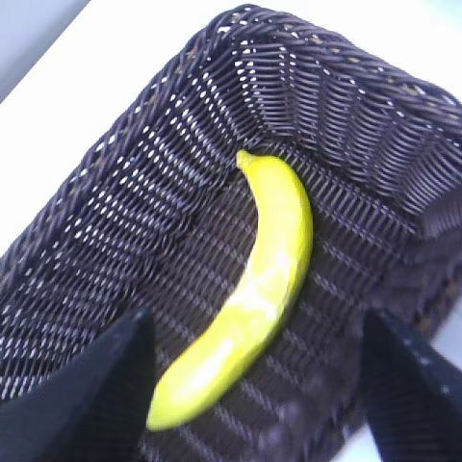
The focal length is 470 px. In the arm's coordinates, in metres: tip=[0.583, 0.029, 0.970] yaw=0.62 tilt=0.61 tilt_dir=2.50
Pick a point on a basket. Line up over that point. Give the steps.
Basket: pixel (390, 164)
Where the gripper would land: (312, 332)
Error right in the image ≈ 0.050 m
Error up in the image ≈ 0.097 m
Image right, in the arm's axes = (cos(yaw), sin(yaw)) = (cos(0.62), sin(0.62)) = (0.814, 0.581)
Image up, in the arm's axes = (-sin(yaw), cos(yaw)) = (-0.581, 0.814)
Move = error right · image right + error up · image up = 0.050 · (0.814, 0.581) + 0.097 · (-0.581, 0.814) = (-0.016, 0.108) m
New position = tip + move = (0.583, 0.029) + (-0.016, 0.108) = (0.567, 0.137) m
Length of the move = √((-0.016)² + 0.108²) = 0.109 m
Lined up to begin with (within 0.02 m)? 0.109 ≥ 0.02, so no
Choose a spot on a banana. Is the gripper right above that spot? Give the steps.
Banana: pixel (260, 279)
Where the gripper would land: (312, 332)
Error right in the image ≈ -0.030 m
Error up in the image ≈ 0.031 m
Image right, in the arm's axes = (cos(yaw), sin(yaw)) = (cos(0.62), sin(0.62)) = (0.814, 0.581)
Image up, in the arm's axes = (-sin(yaw), cos(yaw)) = (-0.581, 0.814)
Move = error right · image right + error up · image up = -0.030 · (0.814, 0.581) + 0.031 · (-0.581, 0.814) = (-0.042, 0.008) m
New position = tip + move = (0.583, 0.029) + (-0.042, 0.008) = (0.541, 0.037) m
Length of the move = √((-0.042)² + 0.008²) = 0.043 m
Lined up (within 0.02 m)? 0.043 ≥ 0.02, so no
